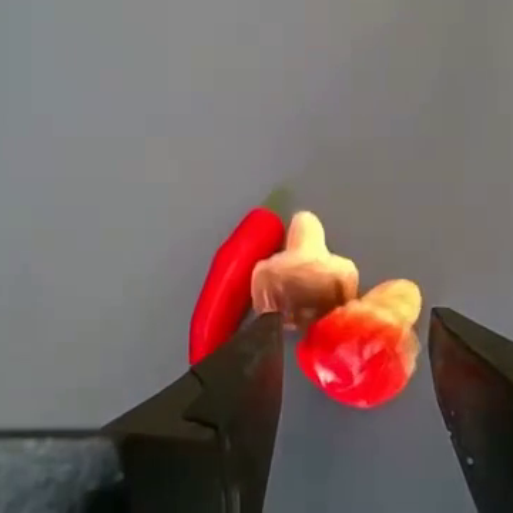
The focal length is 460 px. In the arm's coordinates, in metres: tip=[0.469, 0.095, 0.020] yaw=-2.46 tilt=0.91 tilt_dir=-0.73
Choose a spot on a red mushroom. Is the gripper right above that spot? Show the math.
Red mushroom: at (356, 349)
Where the gripper would land: (349, 333)
Offset right in the picture ~ 0.002 m
Offset up in the picture ~ -0.004 m
Picture right, in the arm's axes = (cos(yaw), sin(yaw)) = (cos(-2.46), sin(-2.46)) = (-0.777, -0.630)
Picture up, in the arm's axes = (-sin(yaw), cos(yaw)) = (0.630, -0.777)
Move = offset right * picture right + offset up * picture up = 0.002 * (-0.777, -0.630) + (-0.004) * (0.630, -0.777) = (-0.004, 0.002) m
Target = tip + move = (0.469, 0.095) + (-0.004, 0.002) = (0.465, 0.097) m
Length of the move = sqrt((-0.004)**2 + 0.002**2) = 0.004 m
Lined up (within 0.02 m)? 0.004 < 0.02, so yes
